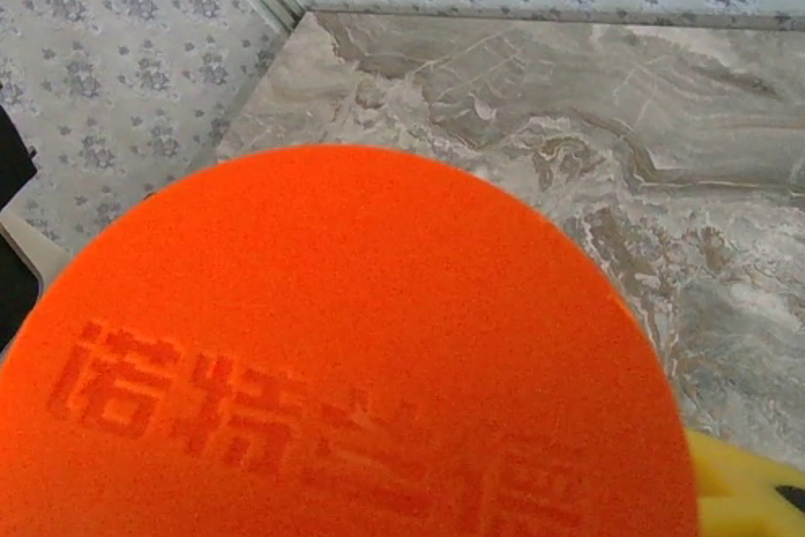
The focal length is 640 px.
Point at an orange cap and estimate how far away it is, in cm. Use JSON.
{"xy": [330, 357], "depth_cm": 5.1}
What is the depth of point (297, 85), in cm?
75.2
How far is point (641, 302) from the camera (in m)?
0.400
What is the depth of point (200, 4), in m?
0.801
